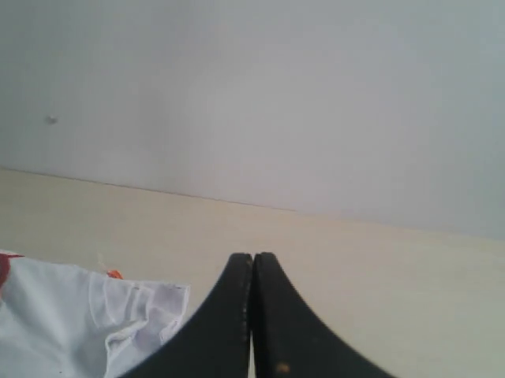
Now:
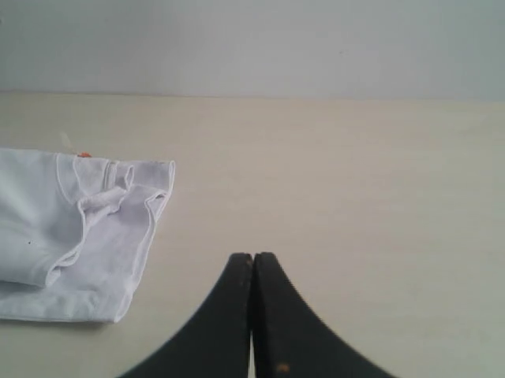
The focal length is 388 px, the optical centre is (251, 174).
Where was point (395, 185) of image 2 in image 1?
[384, 332]
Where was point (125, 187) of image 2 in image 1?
[145, 317]
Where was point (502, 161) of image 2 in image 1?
[482, 314]
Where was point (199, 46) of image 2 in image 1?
[222, 162]
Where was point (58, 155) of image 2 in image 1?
[92, 274]
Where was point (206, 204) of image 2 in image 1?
hidden
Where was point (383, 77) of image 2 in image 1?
[384, 206]
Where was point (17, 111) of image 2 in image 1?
[55, 202]
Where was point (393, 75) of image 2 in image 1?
[393, 206]
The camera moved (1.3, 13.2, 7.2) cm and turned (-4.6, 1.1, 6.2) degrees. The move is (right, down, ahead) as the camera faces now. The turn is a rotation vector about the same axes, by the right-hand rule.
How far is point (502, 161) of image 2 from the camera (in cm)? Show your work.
Match in image 1: (482, 314)
Lens distortion: small
With the camera's turn undone = (482, 314) rotated by (4.6, -1.1, -6.2) degrees = (479, 254)
Disparity in y = 254 - 161 = 93 px
Pixels from centre = 254 - 174 = 80 px
Depth = (focal length * move down - pixels from centre * move ahead) / disparity = (388 * 13.2 - 80 * 7.2) / 93 = (5121.6 - 576) / 93 = 4545.6 / 93 = 48.9 cm
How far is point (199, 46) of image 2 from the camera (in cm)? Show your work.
Match in image 1: (222, 162)
Lens distortion: small
With the camera's turn undone = (222, 162) rotated by (4.6, -1.1, -6.2) degrees = (212, 134)
Disparity in y = 134 - 46 = 88 px
Pixels from centre = 134 - 174 = -40 px
Depth = (focal length * move down - pixels from centre * move ahead) / disparity = (388 * 13.2 - (-40) * 7.2) / 88 = (5121.6 - (-288)) / 88 = 5409.6 / 88 = 61.5 cm
